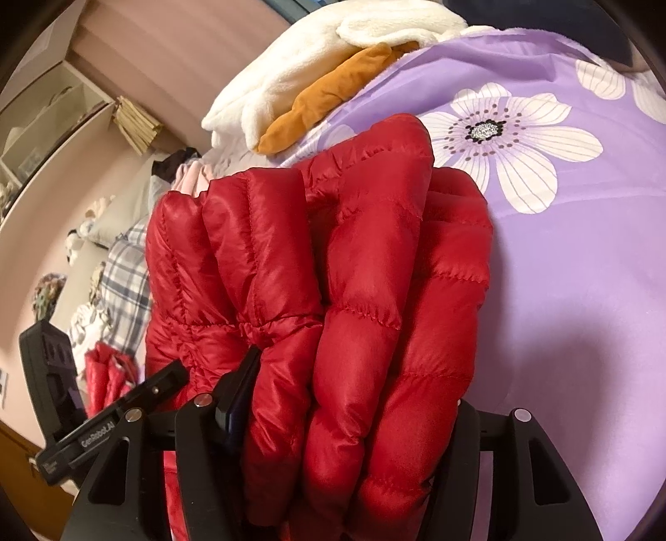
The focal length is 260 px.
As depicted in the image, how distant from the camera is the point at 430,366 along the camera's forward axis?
0.07 m

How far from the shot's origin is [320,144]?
0.33m

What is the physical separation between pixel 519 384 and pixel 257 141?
0.43 m

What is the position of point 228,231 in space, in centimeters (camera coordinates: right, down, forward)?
(-4.3, -2.0, 9.7)

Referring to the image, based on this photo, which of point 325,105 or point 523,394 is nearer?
point 523,394

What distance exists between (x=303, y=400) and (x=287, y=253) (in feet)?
0.17

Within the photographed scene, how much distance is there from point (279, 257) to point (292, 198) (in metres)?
0.03

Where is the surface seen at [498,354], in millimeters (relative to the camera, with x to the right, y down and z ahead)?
(92, 41, 116)

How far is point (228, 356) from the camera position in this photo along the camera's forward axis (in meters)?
0.11

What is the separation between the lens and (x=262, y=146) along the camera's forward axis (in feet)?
1.15

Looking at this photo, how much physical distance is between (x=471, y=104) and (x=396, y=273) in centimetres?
25.8

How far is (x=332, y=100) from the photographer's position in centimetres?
28.1

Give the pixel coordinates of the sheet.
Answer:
(583,291)

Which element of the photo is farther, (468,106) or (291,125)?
(291,125)

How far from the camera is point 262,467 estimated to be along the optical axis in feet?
0.20

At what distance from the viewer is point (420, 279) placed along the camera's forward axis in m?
0.08

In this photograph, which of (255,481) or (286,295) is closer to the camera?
(255,481)

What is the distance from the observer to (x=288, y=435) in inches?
2.62
